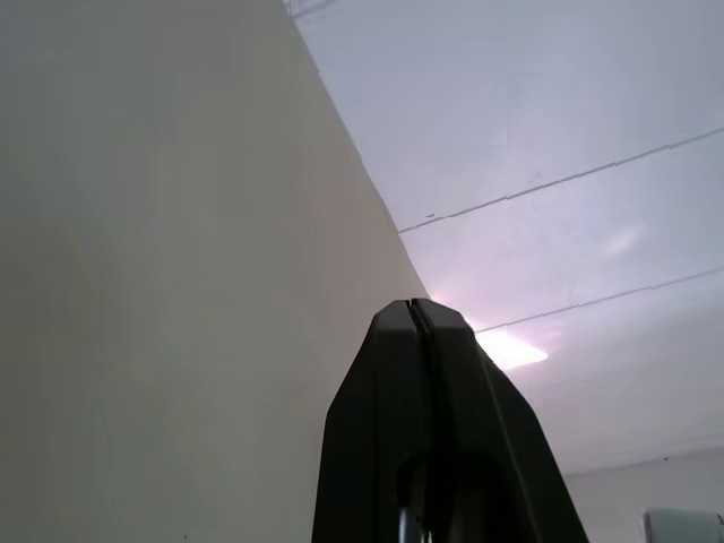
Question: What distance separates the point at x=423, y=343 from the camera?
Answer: 7.6 centimeters

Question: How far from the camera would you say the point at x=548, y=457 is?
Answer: 6.1 centimeters

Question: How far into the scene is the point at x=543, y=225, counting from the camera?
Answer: 83.0 centimeters

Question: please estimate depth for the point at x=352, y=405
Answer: 6.7 centimeters

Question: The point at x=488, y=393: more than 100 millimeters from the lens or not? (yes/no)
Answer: no

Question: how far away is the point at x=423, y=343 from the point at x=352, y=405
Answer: 1.7 centimeters

